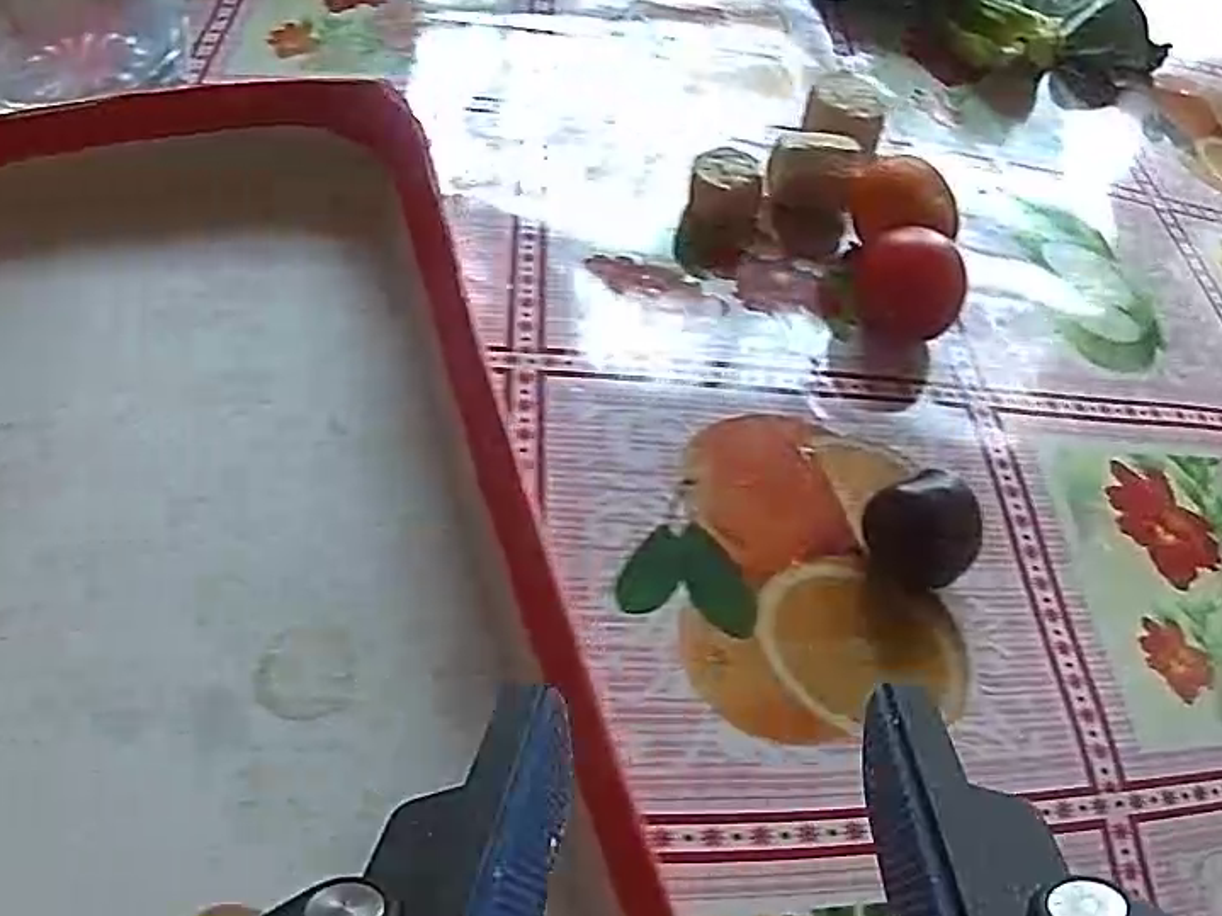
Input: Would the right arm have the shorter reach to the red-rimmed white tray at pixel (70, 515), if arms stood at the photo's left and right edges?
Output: no
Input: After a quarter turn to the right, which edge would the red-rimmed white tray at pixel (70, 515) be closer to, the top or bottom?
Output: top
